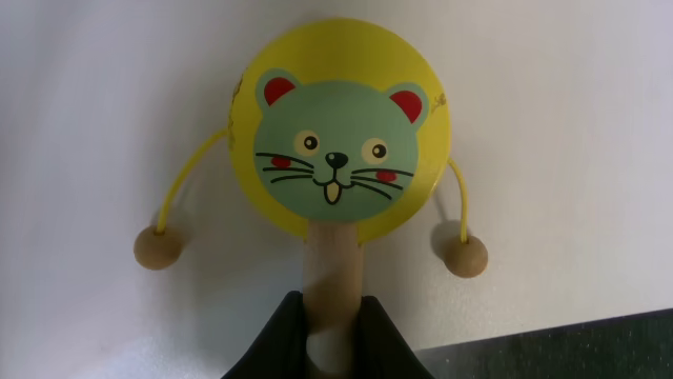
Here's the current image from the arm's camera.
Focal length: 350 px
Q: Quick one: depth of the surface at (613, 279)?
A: About 10.9 centimetres.
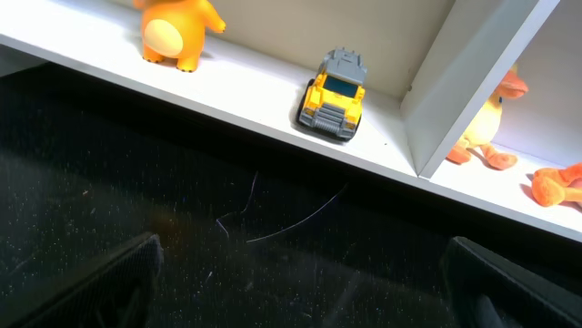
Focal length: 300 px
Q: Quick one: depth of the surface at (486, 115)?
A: About 34.4 centimetres.
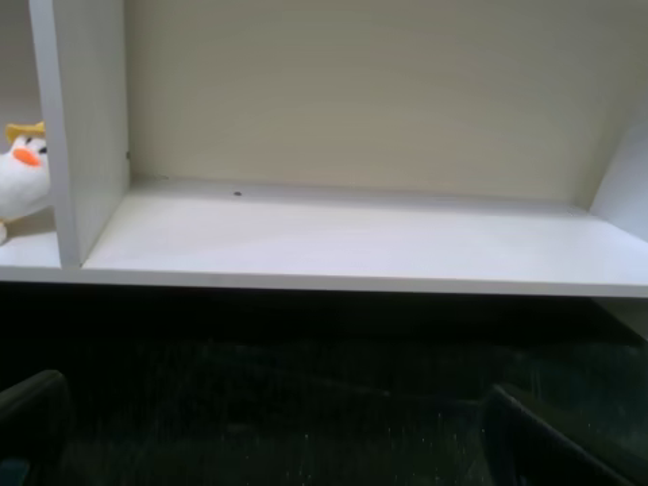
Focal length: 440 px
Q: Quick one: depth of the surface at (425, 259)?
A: About 36.9 centimetres.
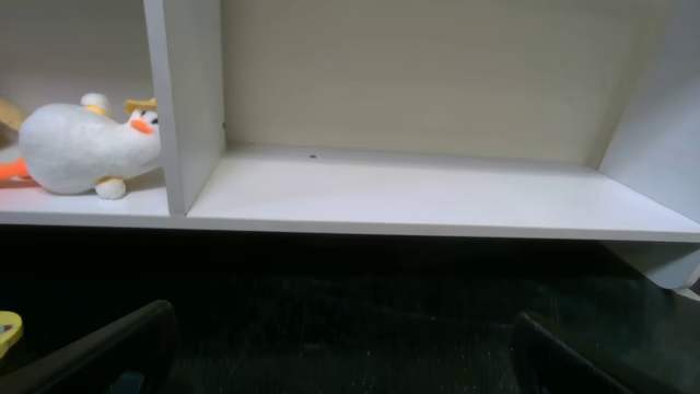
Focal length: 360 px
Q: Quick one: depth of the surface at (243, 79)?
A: About 44.4 centimetres.
